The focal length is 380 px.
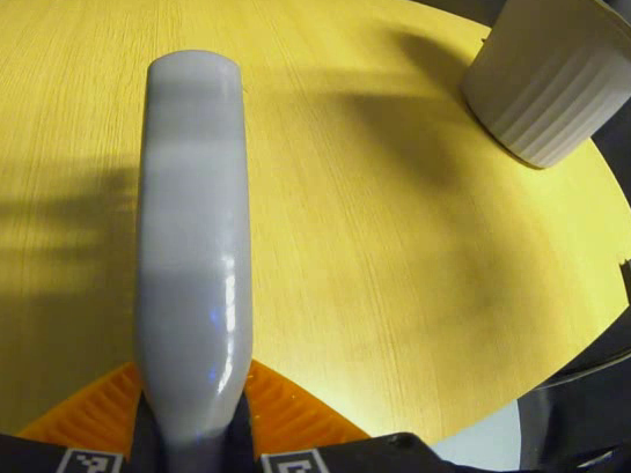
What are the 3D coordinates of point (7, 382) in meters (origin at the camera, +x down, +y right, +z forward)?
(0.104, -0.160, 0.140)

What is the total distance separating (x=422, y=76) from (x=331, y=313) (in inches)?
13.68

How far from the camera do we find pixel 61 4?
0.28 meters

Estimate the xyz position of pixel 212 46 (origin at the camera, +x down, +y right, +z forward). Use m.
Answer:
(-0.215, -0.091, 0.314)

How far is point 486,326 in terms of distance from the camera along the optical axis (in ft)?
0.91

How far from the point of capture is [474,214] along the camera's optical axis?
0.33m

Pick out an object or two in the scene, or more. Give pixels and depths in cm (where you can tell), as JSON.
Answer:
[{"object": "small grey broom", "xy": [193, 234], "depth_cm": 10.8}, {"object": "ribbed white bin", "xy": [556, 76]}]

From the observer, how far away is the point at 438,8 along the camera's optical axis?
602 mm

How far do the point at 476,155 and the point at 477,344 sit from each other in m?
0.22

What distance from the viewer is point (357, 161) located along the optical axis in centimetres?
30.3

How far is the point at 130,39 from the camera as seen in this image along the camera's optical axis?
28.5 cm

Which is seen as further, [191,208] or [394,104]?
[394,104]

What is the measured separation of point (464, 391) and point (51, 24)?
56.3 centimetres

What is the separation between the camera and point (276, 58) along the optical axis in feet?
1.09

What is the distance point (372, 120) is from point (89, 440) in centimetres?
34.1

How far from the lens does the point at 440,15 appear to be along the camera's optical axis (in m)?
0.58

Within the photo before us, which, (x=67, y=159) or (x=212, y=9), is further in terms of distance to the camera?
(x=212, y=9)

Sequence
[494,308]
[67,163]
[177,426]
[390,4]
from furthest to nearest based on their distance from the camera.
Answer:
[390,4] → [494,308] → [67,163] → [177,426]
